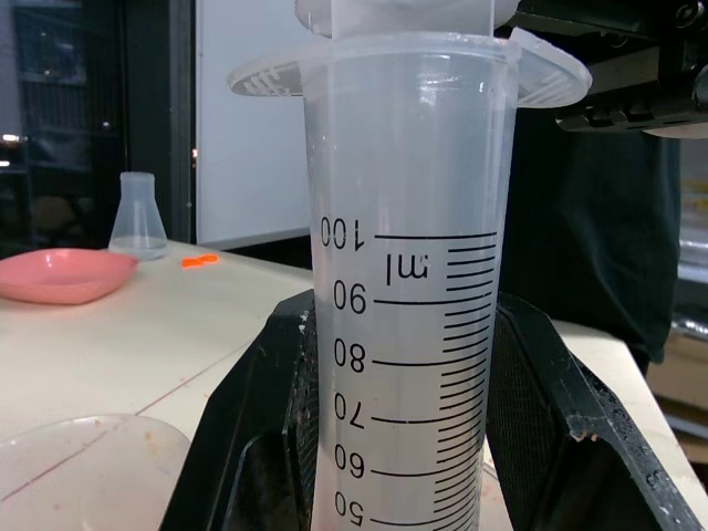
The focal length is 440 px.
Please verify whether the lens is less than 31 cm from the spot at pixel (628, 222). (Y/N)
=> N
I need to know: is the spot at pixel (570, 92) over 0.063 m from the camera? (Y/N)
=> Y
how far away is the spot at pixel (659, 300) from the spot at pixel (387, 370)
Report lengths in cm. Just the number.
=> 64.9
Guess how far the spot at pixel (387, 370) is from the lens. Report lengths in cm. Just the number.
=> 7.3
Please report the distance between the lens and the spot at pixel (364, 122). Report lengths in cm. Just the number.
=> 6.7
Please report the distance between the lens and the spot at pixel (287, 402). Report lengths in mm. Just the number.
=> 62
